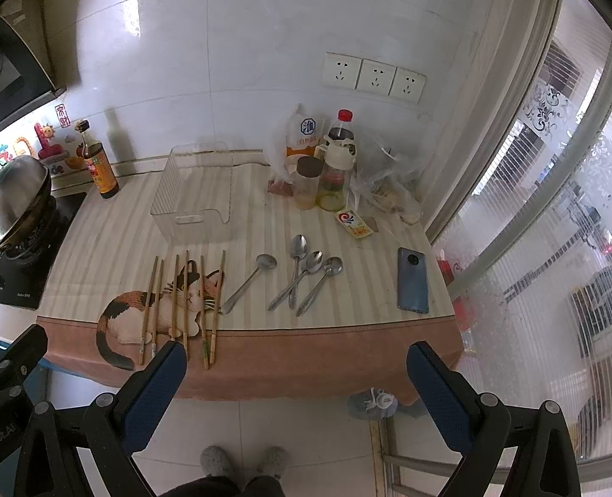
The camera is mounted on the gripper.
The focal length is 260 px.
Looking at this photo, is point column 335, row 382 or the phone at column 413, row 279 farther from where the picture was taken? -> phone at column 413, row 279
